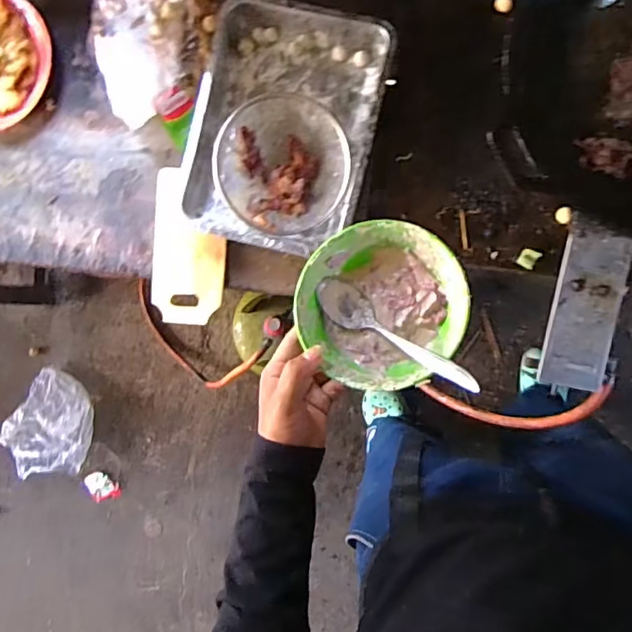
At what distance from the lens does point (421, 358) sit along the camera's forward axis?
46.2cm

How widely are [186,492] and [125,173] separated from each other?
3.021ft

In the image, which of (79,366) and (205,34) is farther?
(79,366)

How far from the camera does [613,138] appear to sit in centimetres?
67.2

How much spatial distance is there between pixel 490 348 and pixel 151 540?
104.9 cm

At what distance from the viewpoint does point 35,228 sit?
0.89 m

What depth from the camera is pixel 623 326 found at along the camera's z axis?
138.0 cm

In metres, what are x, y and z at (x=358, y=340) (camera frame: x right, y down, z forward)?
(0.039, 0.023, 0.513)

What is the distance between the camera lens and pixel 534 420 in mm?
873

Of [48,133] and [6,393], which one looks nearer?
[48,133]

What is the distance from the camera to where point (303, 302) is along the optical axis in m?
0.50

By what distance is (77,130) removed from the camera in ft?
2.87

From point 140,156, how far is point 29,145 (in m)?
0.19

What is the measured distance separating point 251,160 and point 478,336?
83.7cm

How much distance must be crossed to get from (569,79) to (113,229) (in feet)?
2.20

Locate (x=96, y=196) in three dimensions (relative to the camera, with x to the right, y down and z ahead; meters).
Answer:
(-0.354, -0.193, 0.879)

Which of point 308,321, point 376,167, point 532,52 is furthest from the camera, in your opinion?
point 376,167

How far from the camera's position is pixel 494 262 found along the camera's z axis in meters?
0.83

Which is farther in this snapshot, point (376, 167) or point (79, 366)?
point (79, 366)

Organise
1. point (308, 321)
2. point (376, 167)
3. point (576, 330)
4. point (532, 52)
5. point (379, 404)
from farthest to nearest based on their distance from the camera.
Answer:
1. point (379, 404)
2. point (376, 167)
3. point (576, 330)
4. point (532, 52)
5. point (308, 321)

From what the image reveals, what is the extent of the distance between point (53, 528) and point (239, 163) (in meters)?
1.22

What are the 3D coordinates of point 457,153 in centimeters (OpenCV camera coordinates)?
(21.0, -24.1, 84.2)

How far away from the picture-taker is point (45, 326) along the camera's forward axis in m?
1.52
